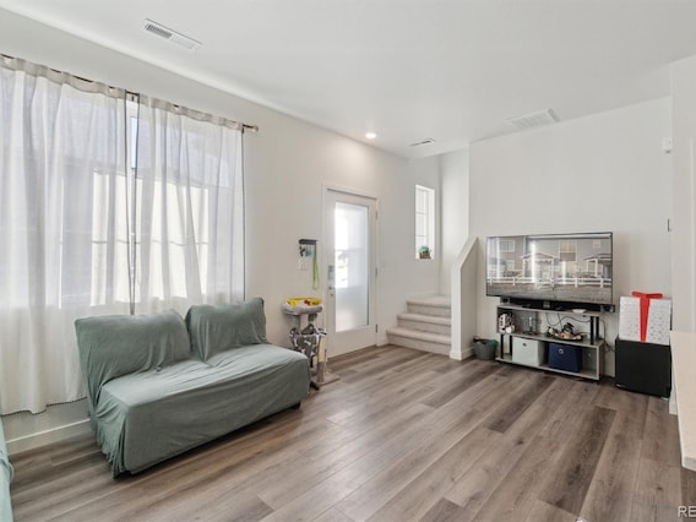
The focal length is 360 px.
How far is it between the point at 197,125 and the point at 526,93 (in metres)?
3.15

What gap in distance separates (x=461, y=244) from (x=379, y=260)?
205 cm

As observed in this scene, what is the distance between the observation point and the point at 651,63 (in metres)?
2.86

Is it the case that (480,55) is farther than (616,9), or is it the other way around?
(480,55)

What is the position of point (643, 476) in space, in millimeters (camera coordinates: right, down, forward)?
(1761, 1278, 2039)

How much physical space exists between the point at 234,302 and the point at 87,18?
2.37m

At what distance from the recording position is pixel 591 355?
3.92 metres

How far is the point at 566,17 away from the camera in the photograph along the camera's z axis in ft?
7.66

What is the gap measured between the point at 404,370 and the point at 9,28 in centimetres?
434

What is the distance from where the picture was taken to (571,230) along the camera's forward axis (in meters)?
4.08

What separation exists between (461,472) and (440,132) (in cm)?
383

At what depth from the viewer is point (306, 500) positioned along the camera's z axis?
1.95m

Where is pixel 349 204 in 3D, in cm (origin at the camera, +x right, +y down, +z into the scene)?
(4, -77, 481)

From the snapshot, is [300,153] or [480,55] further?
[300,153]

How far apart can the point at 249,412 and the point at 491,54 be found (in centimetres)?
334

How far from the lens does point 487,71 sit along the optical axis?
120 inches

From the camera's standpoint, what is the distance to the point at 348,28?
254 centimetres

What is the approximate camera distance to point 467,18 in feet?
7.83

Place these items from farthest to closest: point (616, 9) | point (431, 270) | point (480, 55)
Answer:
1. point (431, 270)
2. point (480, 55)
3. point (616, 9)

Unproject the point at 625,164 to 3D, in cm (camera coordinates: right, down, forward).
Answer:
(299, -104, 371)

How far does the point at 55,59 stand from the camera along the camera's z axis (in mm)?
2646

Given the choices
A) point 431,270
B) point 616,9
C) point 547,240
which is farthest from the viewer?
point 431,270
